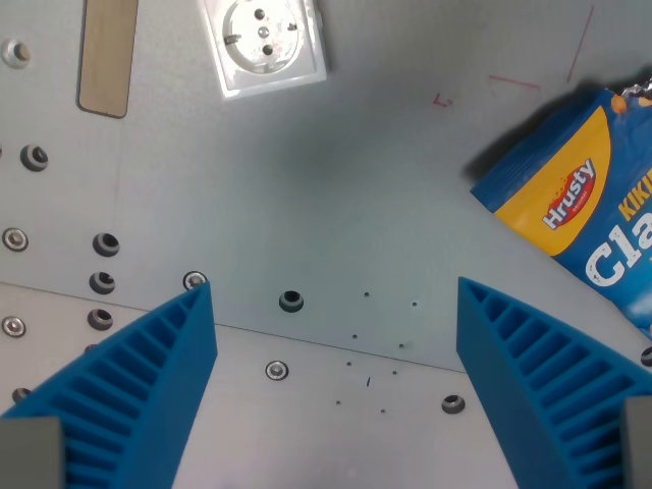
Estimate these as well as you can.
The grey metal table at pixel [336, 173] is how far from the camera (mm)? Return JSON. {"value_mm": 416}
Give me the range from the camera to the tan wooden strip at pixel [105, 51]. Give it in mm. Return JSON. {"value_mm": 384}
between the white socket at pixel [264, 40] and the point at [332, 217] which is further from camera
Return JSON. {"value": "point at [332, 217]"}
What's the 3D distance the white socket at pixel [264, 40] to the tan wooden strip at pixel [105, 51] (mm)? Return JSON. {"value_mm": 107}
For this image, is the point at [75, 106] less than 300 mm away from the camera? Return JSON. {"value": false}
